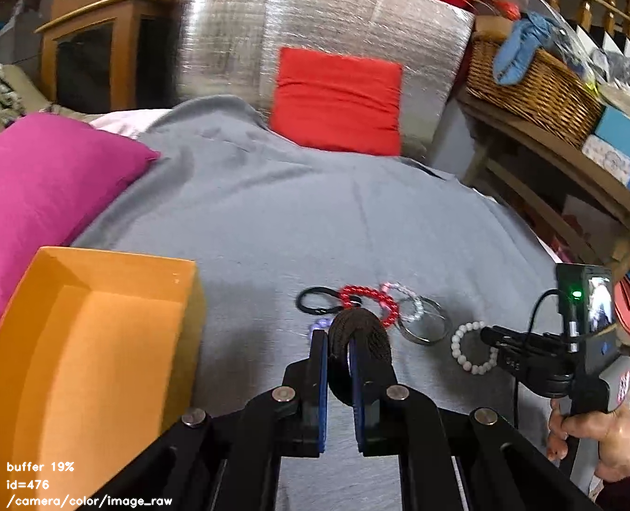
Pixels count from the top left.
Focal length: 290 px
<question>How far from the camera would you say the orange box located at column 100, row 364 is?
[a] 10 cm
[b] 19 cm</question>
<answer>b</answer>
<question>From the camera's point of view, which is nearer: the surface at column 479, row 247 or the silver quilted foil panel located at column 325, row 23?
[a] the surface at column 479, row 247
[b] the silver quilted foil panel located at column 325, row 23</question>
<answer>a</answer>
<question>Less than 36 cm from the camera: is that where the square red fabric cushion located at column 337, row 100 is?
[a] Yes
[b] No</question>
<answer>b</answer>
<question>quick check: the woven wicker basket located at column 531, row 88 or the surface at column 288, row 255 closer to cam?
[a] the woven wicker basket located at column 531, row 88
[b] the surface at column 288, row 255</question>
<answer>b</answer>
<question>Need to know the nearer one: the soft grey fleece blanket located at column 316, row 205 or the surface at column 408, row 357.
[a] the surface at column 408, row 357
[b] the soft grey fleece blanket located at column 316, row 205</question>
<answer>a</answer>
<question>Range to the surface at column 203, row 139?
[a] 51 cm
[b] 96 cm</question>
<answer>a</answer>
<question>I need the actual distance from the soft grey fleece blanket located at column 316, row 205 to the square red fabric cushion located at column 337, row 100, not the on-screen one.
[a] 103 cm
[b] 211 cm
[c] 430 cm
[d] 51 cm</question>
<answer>d</answer>
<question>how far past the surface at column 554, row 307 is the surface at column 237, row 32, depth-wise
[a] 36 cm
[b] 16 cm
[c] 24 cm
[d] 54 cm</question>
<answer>a</answer>
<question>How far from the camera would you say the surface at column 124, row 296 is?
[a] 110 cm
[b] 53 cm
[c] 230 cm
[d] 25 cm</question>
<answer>d</answer>
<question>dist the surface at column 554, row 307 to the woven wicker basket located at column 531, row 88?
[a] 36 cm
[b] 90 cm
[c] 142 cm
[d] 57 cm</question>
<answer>d</answer>
